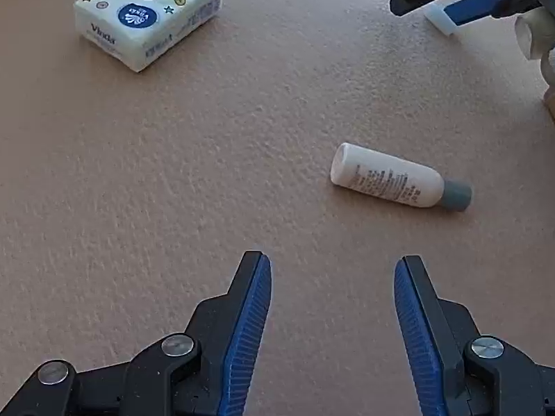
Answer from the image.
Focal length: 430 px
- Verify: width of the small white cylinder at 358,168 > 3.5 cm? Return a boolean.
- false
